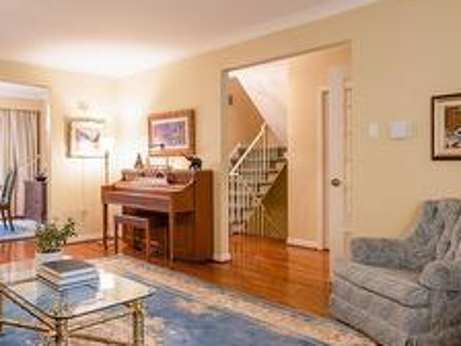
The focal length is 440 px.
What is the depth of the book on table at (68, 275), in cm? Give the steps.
Endpoints: (38, 275), (98, 269)
Real size ≈ 36.2 cm
Size in the image = √((98 − 38)² + (275 − 269)²) = 60 px
Depth = focal length × real size / size in the image = 440 × 36.2 / 60 = 265.5 cm
